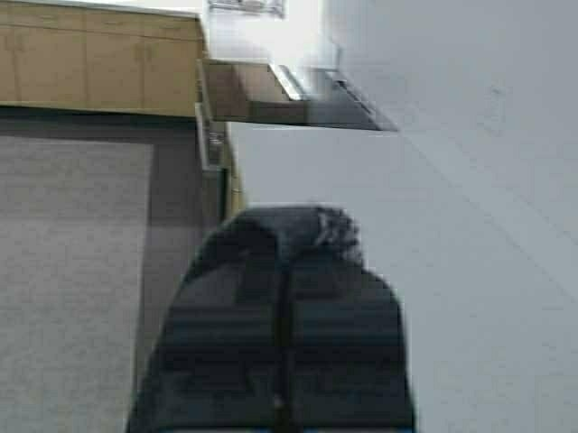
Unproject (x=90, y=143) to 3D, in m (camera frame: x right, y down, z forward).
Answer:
(-1.306, -0.351, 3.411)

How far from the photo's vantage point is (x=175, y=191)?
297.9 centimetres

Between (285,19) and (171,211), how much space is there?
143.6 centimetres

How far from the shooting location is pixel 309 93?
2.161 metres

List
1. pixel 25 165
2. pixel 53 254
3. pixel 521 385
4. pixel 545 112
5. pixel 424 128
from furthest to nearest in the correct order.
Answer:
pixel 25 165, pixel 53 254, pixel 424 128, pixel 545 112, pixel 521 385

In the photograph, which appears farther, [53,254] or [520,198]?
[53,254]

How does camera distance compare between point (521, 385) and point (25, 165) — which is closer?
point (521, 385)

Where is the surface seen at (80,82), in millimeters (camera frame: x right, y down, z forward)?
(-1477, -772, 3689)

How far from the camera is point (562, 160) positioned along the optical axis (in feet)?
3.487

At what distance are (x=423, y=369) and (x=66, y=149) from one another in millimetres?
2969

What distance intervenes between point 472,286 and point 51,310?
1.578 metres

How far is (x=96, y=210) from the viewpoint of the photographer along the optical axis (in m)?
2.713

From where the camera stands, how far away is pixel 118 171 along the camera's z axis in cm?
311.7

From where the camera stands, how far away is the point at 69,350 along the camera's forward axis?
188.1cm

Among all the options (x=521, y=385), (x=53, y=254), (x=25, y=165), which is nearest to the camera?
(x=521, y=385)

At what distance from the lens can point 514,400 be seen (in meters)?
0.800

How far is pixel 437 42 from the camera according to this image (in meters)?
1.585

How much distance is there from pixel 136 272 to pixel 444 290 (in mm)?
1579

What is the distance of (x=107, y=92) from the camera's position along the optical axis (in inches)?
147.09

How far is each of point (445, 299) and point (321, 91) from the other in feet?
4.441

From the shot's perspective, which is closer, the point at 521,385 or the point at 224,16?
the point at 521,385

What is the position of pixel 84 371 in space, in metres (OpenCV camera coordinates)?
(-0.712, 0.526, 1.806)

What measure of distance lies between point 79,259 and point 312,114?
113.9 cm
